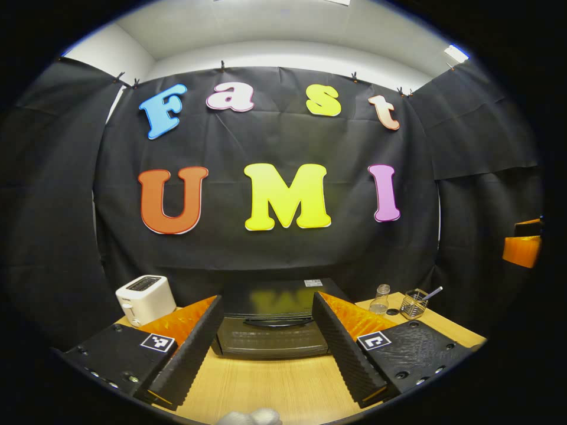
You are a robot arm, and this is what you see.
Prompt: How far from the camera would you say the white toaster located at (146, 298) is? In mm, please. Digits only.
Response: 374

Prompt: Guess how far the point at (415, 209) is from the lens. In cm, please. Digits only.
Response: 73.9

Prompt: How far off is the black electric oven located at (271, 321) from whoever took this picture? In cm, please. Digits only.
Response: 29.6

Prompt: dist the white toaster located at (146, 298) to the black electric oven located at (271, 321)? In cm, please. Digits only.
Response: 37.6

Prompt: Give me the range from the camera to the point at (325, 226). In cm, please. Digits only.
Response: 69.4

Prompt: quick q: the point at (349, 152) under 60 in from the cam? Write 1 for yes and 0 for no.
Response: 1

